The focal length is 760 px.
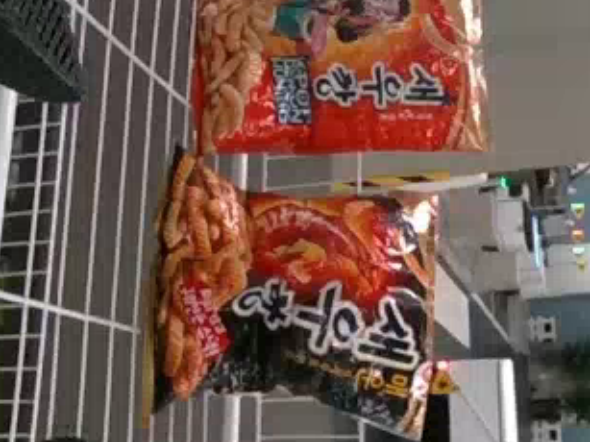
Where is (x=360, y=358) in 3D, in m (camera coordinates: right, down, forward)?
(0.042, 0.088, 0.478)

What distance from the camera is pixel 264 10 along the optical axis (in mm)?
549

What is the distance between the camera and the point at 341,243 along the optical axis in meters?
0.49

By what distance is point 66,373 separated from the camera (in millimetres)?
398

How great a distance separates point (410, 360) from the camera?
475mm

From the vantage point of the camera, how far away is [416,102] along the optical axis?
52.8 cm

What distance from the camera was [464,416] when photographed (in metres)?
4.41

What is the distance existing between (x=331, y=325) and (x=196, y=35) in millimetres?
230

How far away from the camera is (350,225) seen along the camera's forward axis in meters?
0.50

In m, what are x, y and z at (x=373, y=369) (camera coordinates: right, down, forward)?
(0.051, 0.095, 0.477)

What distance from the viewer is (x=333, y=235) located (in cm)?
49.4

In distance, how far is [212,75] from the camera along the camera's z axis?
54.2cm

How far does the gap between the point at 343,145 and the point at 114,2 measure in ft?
0.58

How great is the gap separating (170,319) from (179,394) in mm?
52

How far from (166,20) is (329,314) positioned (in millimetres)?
227

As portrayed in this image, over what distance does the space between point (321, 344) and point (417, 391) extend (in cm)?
6.8

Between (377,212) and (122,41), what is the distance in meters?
0.19

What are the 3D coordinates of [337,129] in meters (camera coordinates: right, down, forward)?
(0.031, -0.064, 0.538)
